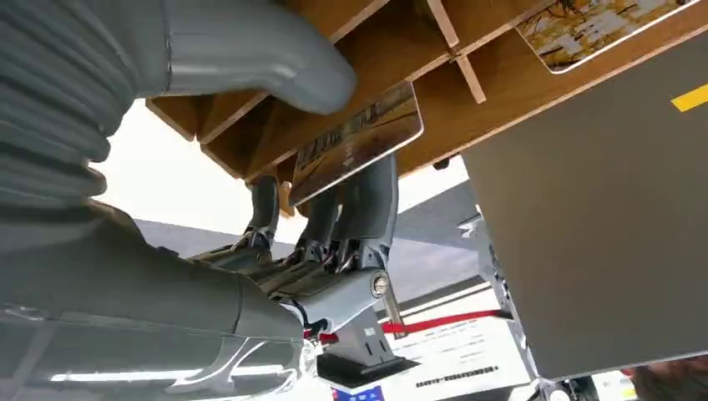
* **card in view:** Y
